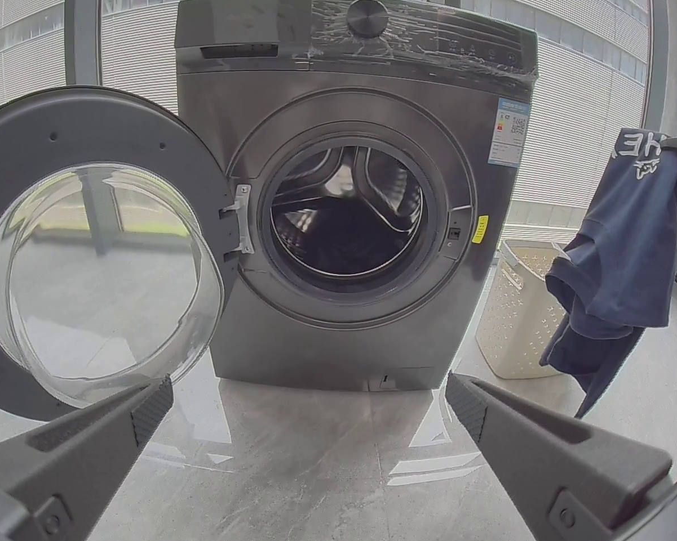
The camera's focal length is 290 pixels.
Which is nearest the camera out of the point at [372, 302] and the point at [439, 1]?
The point at [372, 302] is the nearer one.
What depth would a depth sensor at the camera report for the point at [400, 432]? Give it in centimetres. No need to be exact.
66 centimetres from the camera.
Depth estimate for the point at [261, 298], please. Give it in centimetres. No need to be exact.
About 57 centimetres from the camera.
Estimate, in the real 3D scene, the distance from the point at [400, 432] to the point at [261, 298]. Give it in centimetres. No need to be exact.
The distance is about 46 centimetres.
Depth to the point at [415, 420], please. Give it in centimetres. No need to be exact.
Somewhere near 69 centimetres.
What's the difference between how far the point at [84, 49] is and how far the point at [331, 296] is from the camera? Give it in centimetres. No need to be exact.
About 12 centimetres further away.
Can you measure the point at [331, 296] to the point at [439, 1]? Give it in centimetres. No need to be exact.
I get 109 centimetres.
